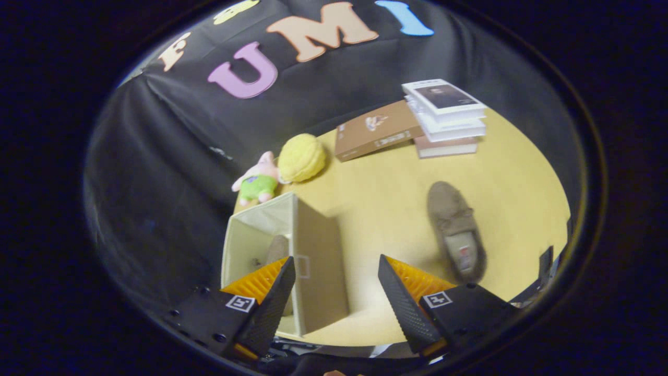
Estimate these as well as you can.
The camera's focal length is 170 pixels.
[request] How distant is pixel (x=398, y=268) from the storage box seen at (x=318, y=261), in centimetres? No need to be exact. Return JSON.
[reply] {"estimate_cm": 18}
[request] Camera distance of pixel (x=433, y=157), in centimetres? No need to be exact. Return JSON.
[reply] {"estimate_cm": 39}
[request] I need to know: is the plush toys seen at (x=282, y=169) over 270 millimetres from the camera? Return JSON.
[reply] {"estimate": true}
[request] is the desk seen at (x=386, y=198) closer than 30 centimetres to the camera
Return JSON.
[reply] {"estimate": false}
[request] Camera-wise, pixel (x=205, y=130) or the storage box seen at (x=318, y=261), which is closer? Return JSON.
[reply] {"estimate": "storage box seen at (x=318, y=261)"}
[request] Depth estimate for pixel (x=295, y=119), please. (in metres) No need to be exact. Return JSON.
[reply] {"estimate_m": 0.77}
